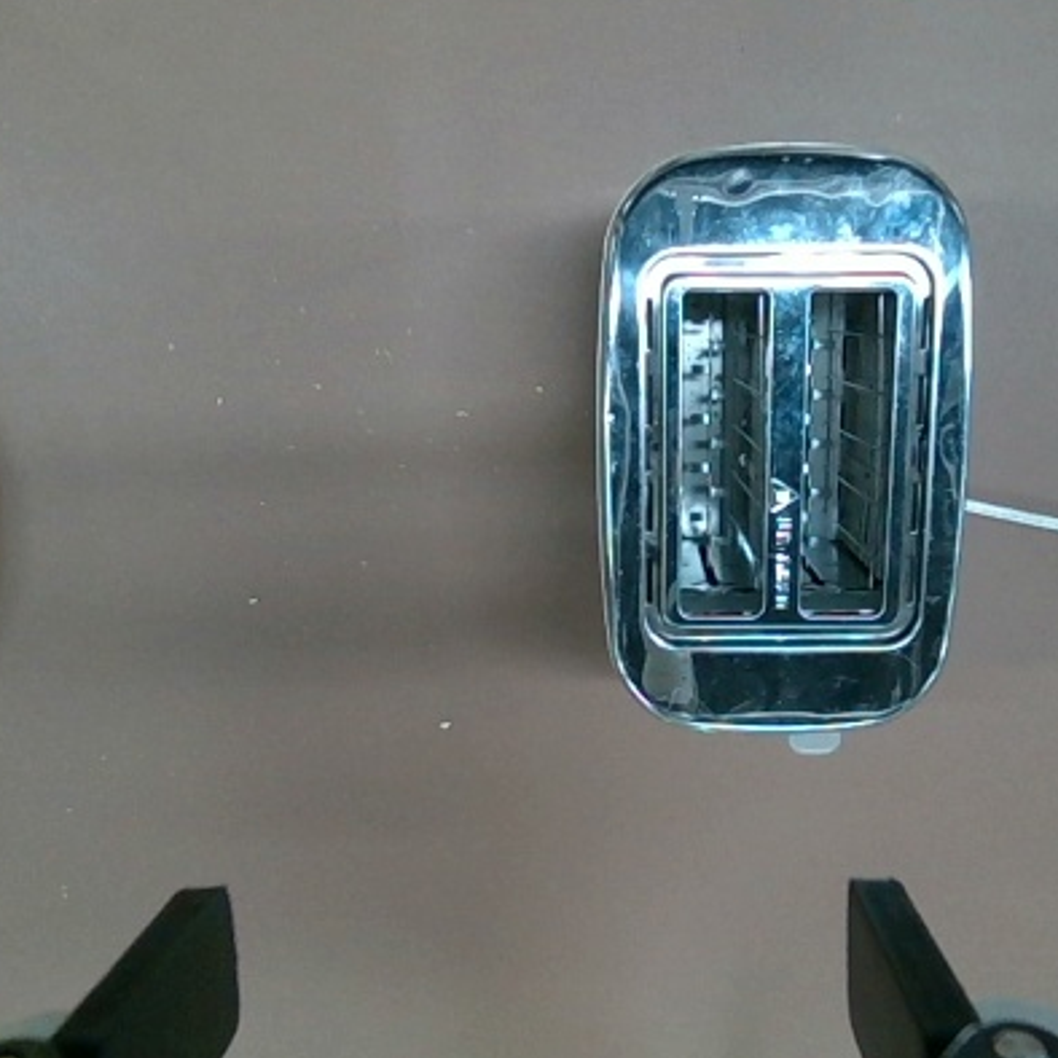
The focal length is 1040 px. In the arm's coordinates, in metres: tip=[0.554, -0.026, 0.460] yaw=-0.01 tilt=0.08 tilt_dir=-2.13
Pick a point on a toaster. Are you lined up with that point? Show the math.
Toaster: pixel (788, 436)
Spot straight below the gripper: (605, 539)
Gap right in the picture ≈ 0.077 m
Gap up in the picture ≈ 0.044 m
Picture right, in the arm's axes = (cos(yaw), sin(yaw)) = (cos(-0.01), sin(-0.01)) = (1.000, -0.010)
Picture up, in the arm's axes = (-sin(yaw), cos(yaw)) = (0.010, 1.000)
Move = gap right · picture right + gap up · picture up = 0.077 · (1.000, -0.010) + 0.044 · (0.010, 1.000) = (0.077, 0.043) m
New position = tip + move = (0.554, -0.026) + (0.077, 0.043) = (0.631, 0.017) m
Distance to move = √(0.077² + 0.043²) = 0.088 m
Lined up (within 0.02 m)? 0.088 ≥ 0.02, so no
